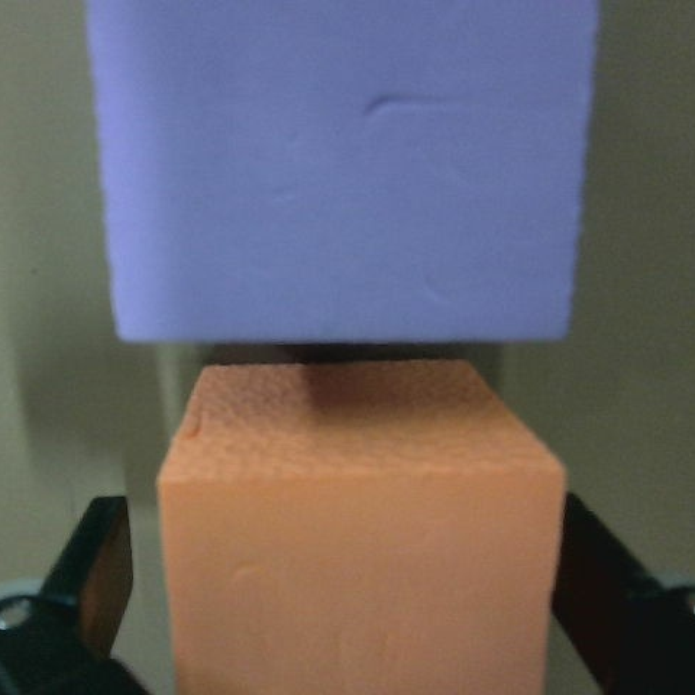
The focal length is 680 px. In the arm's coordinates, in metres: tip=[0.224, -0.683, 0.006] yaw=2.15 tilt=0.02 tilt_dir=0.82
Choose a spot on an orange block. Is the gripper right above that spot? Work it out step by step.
Orange block: pixel (361, 513)
Going straight down, the gripper lands at: (332, 509)
Offset right in the image ≈ 0.001 m
Offset up in the image ≈ 0.026 m
Image right, in the arm's axes = (cos(yaw), sin(yaw)) = (cos(2.15), sin(2.15)) = (-0.547, 0.837)
Image up, in the arm's axes = (-sin(yaw), cos(yaw)) = (-0.837, -0.547)
Move = offset right × image right + offset up × image up = 0.001 × (-0.547, 0.837) + 0.026 × (-0.837, -0.547) = (-0.022, -0.013) m
New position = tip + move = (0.224, -0.683) + (-0.022, -0.013) = (0.202, -0.696) m
Distance to move = √((-0.022)² + (-0.013)²) = 0.026 m
Lined up (within 0.02 m)? 0.026 ≥ 0.02, so no
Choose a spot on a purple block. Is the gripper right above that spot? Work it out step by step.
Purple block: pixel (348, 170)
Going straight down, the gripper lands at: (332, 509)
Offset right in the image ≈ -0.001 m
Offset up in the image ≈ 0.075 m
Image right, in the arm's axes = (cos(yaw), sin(yaw)) = (cos(2.15), sin(2.15)) = (-0.547, 0.837)
Image up, in the arm's axes = (-sin(yaw), cos(yaw)) = (-0.837, -0.547)
Move = offset right × image right + offset up × image up = -0.001 × (-0.547, 0.837) + 0.075 × (-0.837, -0.547) = (-0.062, -0.042) m
New position = tip + move = (0.224, -0.683) + (-0.062, -0.042) = (0.162, -0.725) m
Distance to move = √((-0.062)² + (-0.042)²) = 0.075 m
Lined up (within 0.02 m)? 0.075 ≥ 0.02, so no
